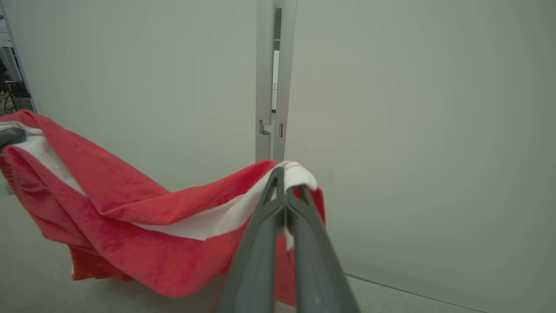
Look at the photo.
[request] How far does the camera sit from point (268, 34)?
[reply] about 46.5cm
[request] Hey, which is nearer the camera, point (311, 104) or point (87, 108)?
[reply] point (311, 104)
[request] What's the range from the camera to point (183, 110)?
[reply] about 59.7cm
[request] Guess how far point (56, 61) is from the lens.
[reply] about 68.1cm
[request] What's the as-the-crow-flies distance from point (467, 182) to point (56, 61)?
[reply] about 122.8cm
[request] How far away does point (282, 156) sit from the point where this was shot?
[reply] about 55.5cm
